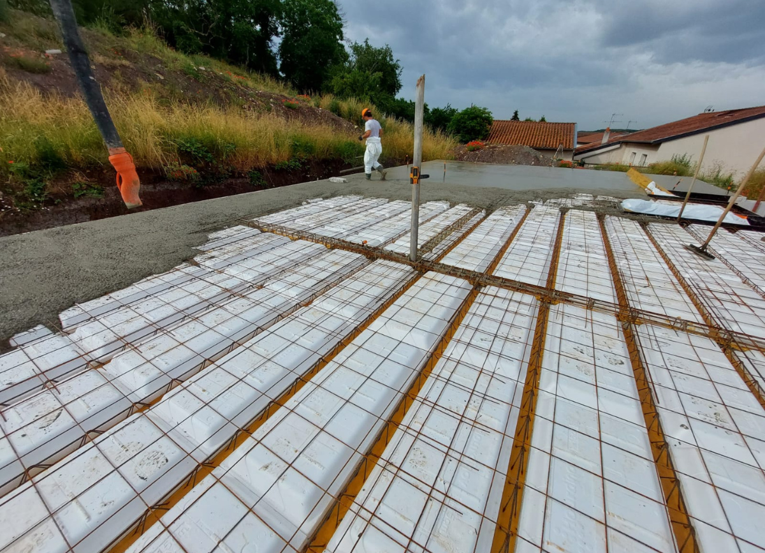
Distance, the wooden stake near [693, 176] to the white polystyrene block near [192, 423], in feet? Roughly is fine. About 19 ft
Farther one, the white polystyrene block near [192, 423] or the wooden stake near [693, 176]? The wooden stake
Please tell me whether the surface at [109, 198] or the surface at [463, 421] is farther from the camera. The surface at [109, 198]
Could you estimate how far the surface at [66, 458] is from the camera, in feet? Roughly is fine. About 6 ft
So how far away from us is the surface at [554, 434] in this picture, in feet? Roughly is fine. About 7 ft
What's the straight distance from the surface at [463, 421] over to the surface at [109, 198], in feet? Roughly is fine. About 21 ft
